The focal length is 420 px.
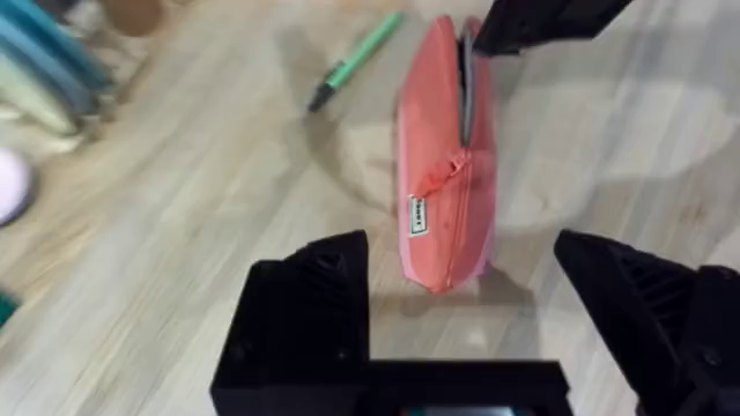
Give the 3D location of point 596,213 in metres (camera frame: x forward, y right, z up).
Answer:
(0.388, 0.211, -0.001)

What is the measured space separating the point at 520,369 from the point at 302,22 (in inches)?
16.97

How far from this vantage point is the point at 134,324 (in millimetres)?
367

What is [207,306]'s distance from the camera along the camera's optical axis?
1.213 feet

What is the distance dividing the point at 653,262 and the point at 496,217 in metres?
0.247

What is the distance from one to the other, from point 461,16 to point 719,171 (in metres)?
0.291

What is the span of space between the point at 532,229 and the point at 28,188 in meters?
0.469

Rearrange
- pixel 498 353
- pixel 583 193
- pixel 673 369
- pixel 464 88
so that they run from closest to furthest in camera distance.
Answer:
1. pixel 673 369
2. pixel 464 88
3. pixel 498 353
4. pixel 583 193

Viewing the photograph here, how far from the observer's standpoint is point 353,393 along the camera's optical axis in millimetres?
112

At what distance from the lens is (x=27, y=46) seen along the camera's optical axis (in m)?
0.324

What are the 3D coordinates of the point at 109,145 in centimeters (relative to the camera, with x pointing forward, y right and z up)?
(41.4, -25.3, 6.6)

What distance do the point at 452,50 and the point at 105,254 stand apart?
35.2 centimetres

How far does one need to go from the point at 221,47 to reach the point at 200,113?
3.06 inches

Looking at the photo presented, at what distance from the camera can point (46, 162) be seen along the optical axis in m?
0.410

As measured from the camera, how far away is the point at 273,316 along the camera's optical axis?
0.143 meters

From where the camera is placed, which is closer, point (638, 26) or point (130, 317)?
point (130, 317)

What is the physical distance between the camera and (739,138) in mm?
406

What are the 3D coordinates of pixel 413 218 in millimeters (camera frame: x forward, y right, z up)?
(347, 38, -6)

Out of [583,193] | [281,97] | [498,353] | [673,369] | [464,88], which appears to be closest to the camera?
[673,369]

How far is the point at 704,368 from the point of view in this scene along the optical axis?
106mm

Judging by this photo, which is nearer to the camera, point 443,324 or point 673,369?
point 673,369

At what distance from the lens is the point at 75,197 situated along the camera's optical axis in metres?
0.400
